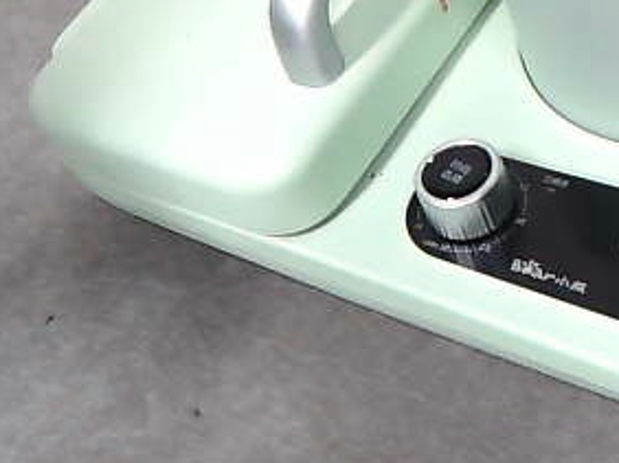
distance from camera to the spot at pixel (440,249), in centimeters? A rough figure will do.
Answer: The depth is 36 cm.
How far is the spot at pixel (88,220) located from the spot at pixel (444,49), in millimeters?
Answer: Roughly 220 mm in a straight line.
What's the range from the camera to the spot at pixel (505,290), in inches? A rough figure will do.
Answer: Close to 13 in.
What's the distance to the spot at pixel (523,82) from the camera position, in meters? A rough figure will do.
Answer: About 0.40 m from the camera.
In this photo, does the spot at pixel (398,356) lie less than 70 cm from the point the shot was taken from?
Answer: yes
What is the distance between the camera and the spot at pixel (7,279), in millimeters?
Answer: Around 532 mm.
